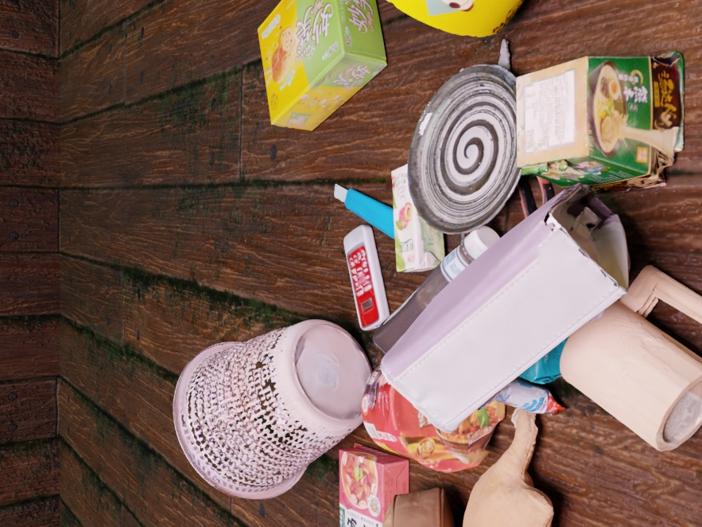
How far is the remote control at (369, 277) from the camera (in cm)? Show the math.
Opposite edges: (356, 227), (376, 328)
Actual size parallel to the image plane ≈ 13.6 cm
Size in the image = √((376 − 356)² + (328 − 227)²) = 103 px
Focal length ≈ 730 px
Distance from the camera = focal length × actual size ÷ size in the image = 730 × 13.6 ÷ 103 = 96.4 cm
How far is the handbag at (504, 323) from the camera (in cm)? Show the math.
Opposite edges: (397, 391), (618, 216)
Actual size parallel to the image plane ≈ 23.3 cm
Size in the image = √((618 − 397)² + (391 − 216)²) = 282 px
Distance from the camera = focal length × actual size ÷ size in the image = 730 × 23.3 ÷ 282 = 60.3 cm
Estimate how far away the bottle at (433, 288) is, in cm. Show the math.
Opposite edges: (375, 345), (491, 228)
Actual size parallel to the image plane ≈ 18.2 cm
Size in the image = √((491 − 375)² + (345 − 228)²) = 165 px
Distance from the camera = focal length × actual size ÷ size in the image = 730 × 18.2 ÷ 165 = 80.5 cm
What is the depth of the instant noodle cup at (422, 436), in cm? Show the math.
Opposite edges: (361, 401), (492, 437)
Actual size parallel to the image plane ≈ 14.6 cm
Size in the image = √((492 − 361)² + (437 − 401)²) = 136 px
Distance from the camera = focal length × actual size ÷ size in the image = 730 × 14.6 ÷ 136 = 78.4 cm
